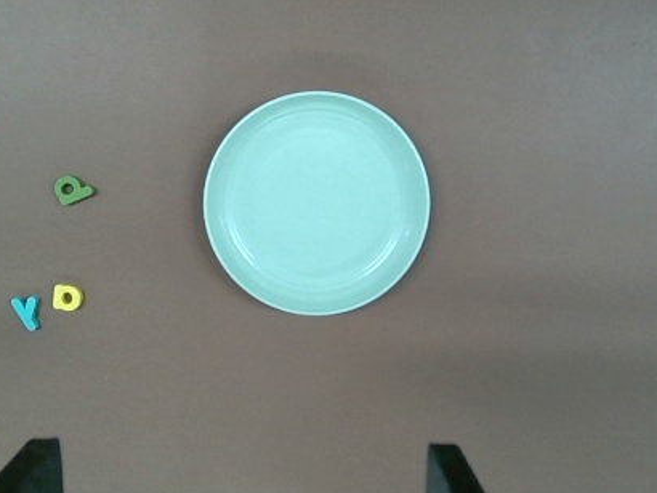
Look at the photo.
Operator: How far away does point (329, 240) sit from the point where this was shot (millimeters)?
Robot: 567 mm
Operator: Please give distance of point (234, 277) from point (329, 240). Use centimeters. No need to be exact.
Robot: 9 cm
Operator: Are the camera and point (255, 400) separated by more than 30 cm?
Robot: yes
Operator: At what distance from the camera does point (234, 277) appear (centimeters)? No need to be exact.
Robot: 55 cm
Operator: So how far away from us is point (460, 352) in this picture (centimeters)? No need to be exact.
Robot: 60 cm
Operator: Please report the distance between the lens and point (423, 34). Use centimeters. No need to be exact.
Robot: 54 cm
